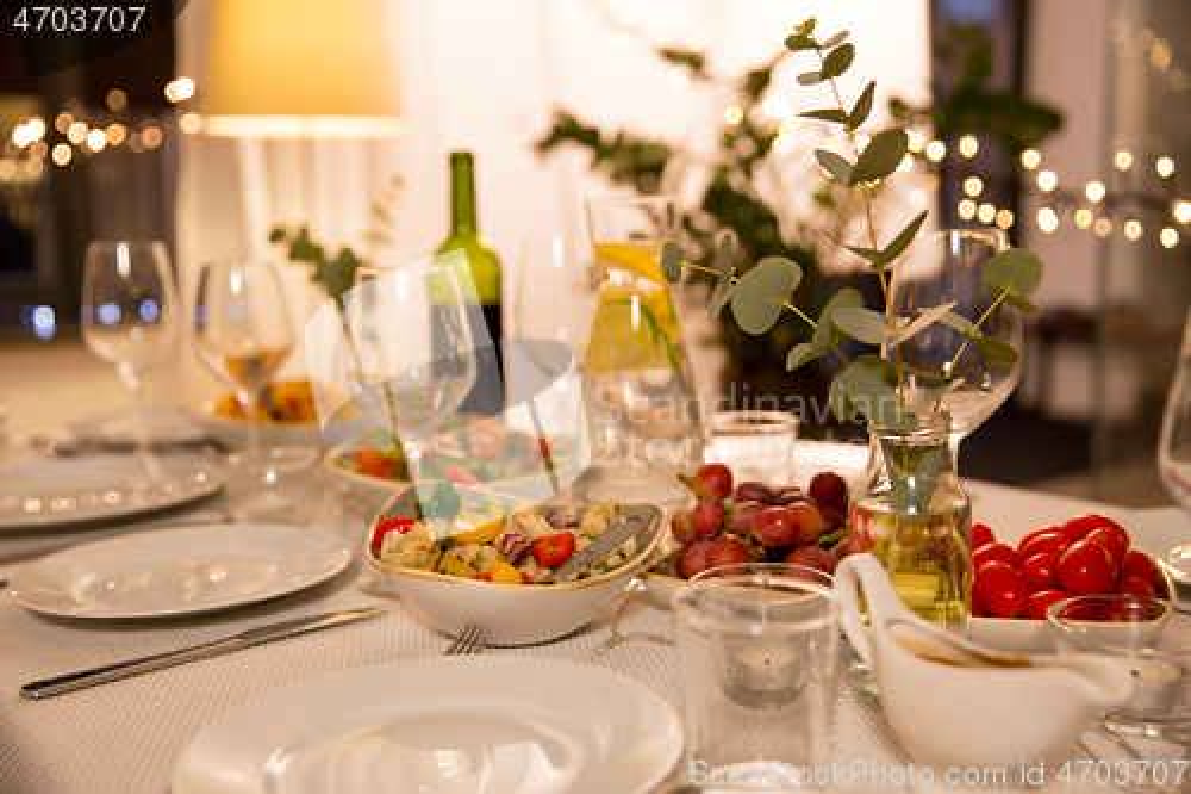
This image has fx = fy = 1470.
sensor-to-small white bowl seen at <510, 599> distance - 905 mm
measured depth of the white dinner plate seen at <441, 730> - 819 mm
farther item, the knife seen at <189, 654> vs the glass carafe seen at <637, 361> - the glass carafe
range delta pixel <1101, 616> minus the white ceramic gravy boat seen at <970, 690> - 122 mm
shallower of the white bowl of pasta salad seen at <503, 561> and pixel <865, 385> - pixel <865, 385>
pixel <163, 337> z-depth - 1435 mm
lens-to-pixel <625, 652> distance - 935 mm
measured distance the knife seen at <189, 654> to the white dinner plate seen at <441, 730> - 212 mm
